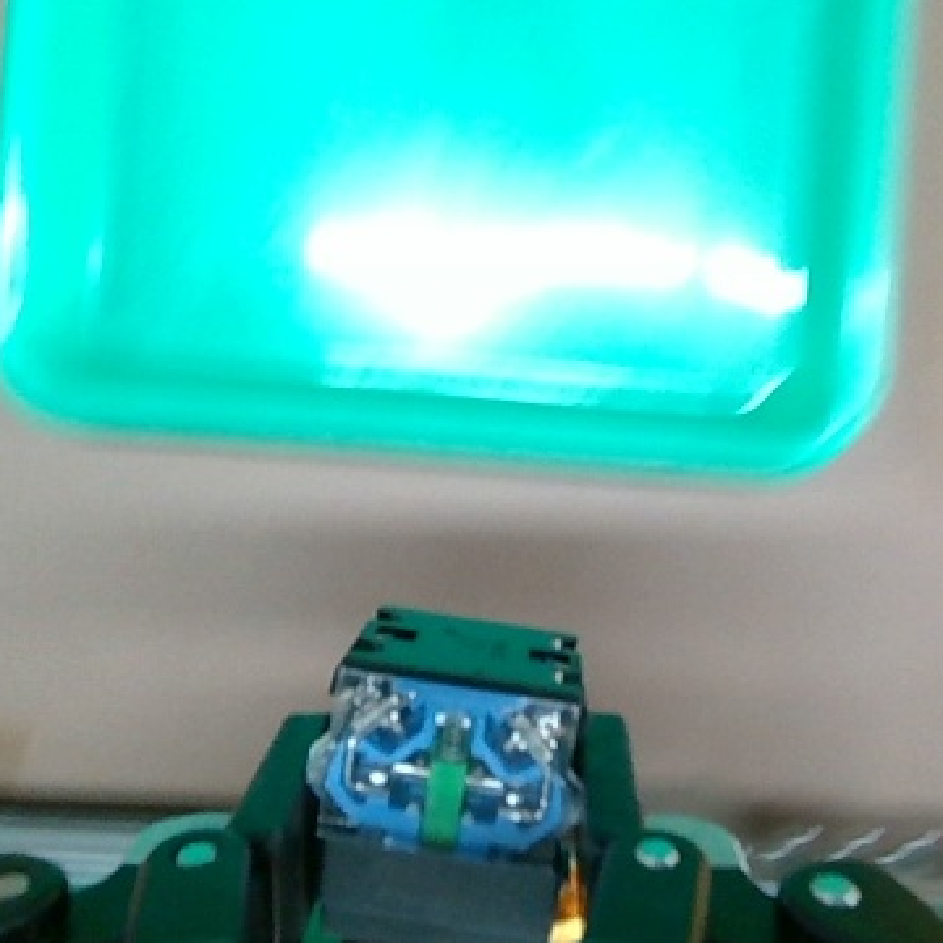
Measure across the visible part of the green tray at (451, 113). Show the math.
Physical span ≈ 25.4 cm
Opposite edges: (2, 72), (899, 129)
Span in pixels = √((899 - 2)² + (129 - 72)²) = 899 px
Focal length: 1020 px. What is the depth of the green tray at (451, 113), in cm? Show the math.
Depth = focal length × physical span / span in pixels = 1020 × 25.4 / 899 = 28.8 cm
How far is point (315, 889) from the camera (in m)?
0.142
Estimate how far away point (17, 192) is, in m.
0.287
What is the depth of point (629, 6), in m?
0.304
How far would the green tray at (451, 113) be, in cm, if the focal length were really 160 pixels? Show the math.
Depth = focal length × physical span / span in pixels = 160 × 25.4 / 899 = 4.5 cm
